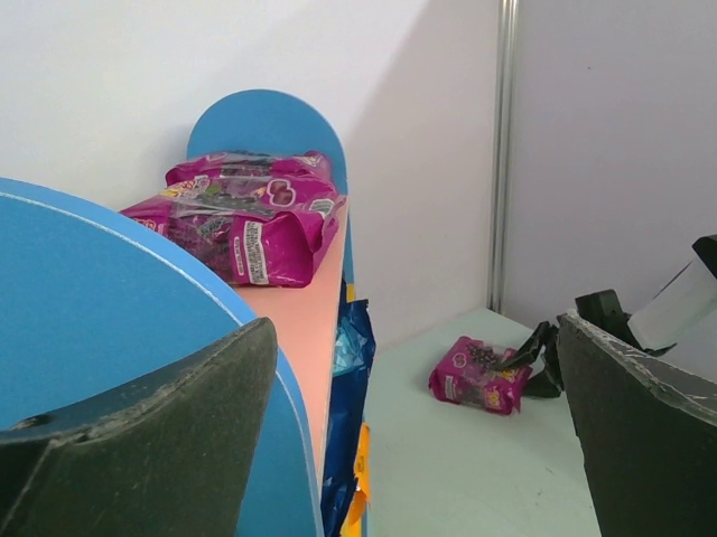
The breadth of the purple bag @ <481, 375> is about 16.2 centimetres.
From the viewpoint of this photo, the purple bag @ <481, 375> is 85.8 centimetres away.
